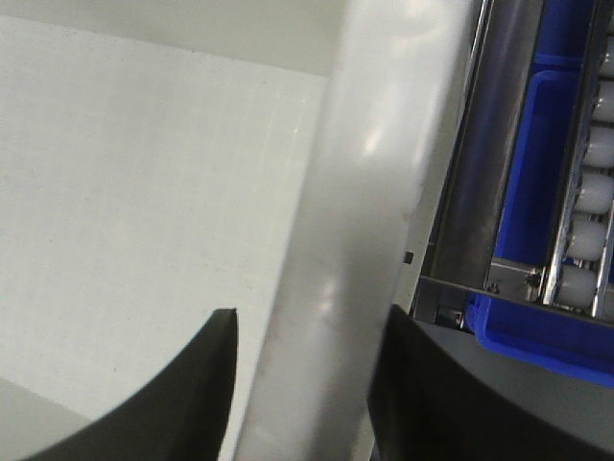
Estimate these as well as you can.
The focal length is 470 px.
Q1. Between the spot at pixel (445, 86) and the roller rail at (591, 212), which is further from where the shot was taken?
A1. roller rail at (591, 212)

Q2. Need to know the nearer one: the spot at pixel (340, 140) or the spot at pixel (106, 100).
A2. spot at pixel (340, 140)

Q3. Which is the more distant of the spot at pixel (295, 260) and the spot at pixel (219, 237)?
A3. spot at pixel (219, 237)

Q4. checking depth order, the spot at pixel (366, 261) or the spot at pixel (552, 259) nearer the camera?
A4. spot at pixel (366, 261)

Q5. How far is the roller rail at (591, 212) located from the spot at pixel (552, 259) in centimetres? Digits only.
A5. 4.5

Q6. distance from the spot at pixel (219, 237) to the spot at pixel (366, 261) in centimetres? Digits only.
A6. 22.5

